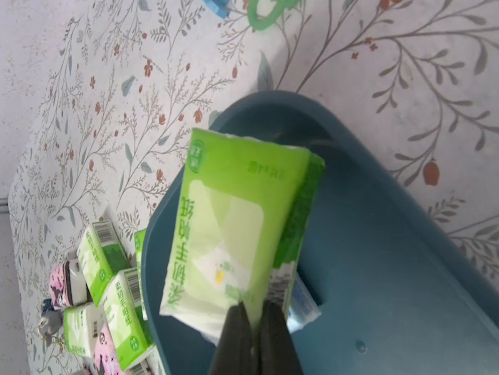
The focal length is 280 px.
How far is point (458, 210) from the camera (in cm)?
13.2
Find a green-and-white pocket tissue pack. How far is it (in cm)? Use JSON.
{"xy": [250, 257], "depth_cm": 10.1}
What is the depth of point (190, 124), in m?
0.258
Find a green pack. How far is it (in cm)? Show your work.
Position in the image: (101, 253)
Edge pixels: (81, 269), (124, 253)
Size in the image = √((124 - 81)² + (269 - 253)²) = 46 px
Actual size ≈ 5.6 cm
Depth = focal length · actual size / size in the image = 280 · 5.6 / 46 = 34.1 cm
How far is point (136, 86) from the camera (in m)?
0.318
